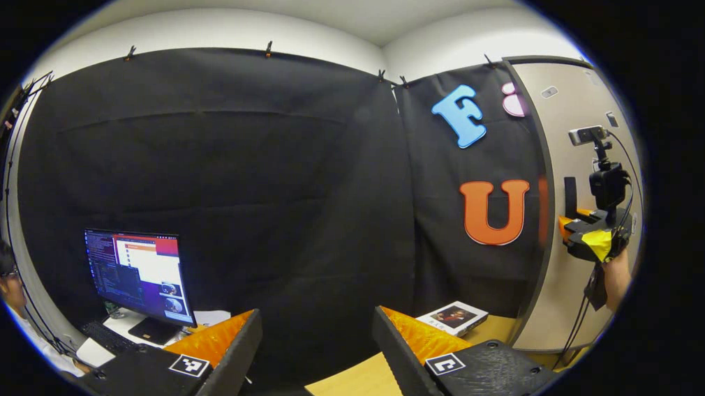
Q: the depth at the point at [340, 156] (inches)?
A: around 34.3 in
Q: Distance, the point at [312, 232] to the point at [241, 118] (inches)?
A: around 21.0 in
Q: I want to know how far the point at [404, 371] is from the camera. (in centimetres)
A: around 7.4 cm
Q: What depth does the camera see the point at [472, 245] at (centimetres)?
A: around 82.8 cm
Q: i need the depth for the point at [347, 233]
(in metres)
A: around 0.865 m
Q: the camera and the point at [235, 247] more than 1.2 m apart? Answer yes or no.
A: no
